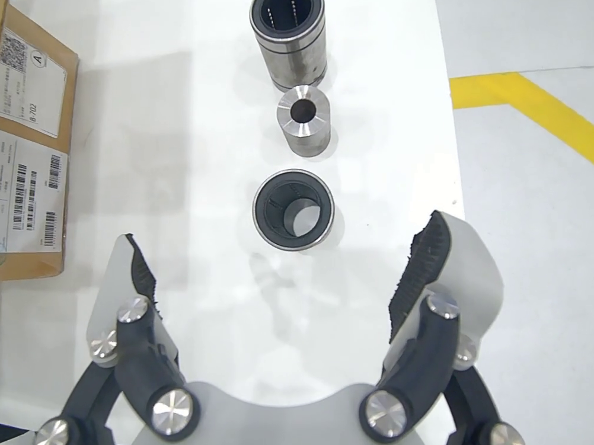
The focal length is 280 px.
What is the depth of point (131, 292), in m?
0.088
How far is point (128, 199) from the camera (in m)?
0.270
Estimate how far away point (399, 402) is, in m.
0.058
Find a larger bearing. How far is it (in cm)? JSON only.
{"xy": [287, 15], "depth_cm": 20.9}
